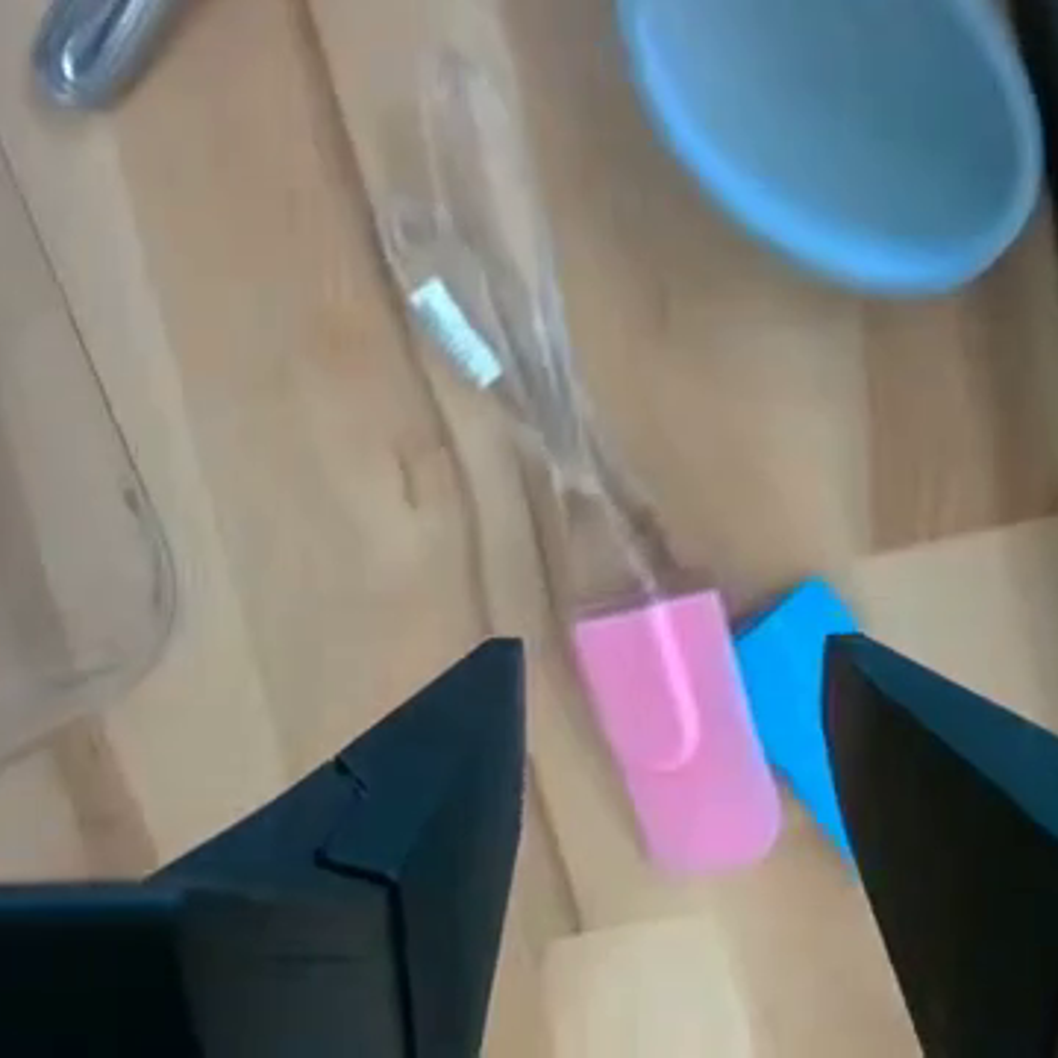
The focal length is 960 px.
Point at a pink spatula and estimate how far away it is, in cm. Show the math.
Position in the image: (671, 739)
Edges: (421, 118), (742, 866)
Span in pixels = √((742 - 421)² + (866 - 118)²) = 814 px
Real span ≈ 16.9 cm
Depth = focal length × real span / span in pixels = 960 × 16.9 / 814 = 19.9 cm
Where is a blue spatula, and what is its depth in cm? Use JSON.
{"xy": [797, 662], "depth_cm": 19.5}
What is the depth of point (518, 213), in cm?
19.7
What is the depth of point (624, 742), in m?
0.199
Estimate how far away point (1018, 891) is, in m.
0.069
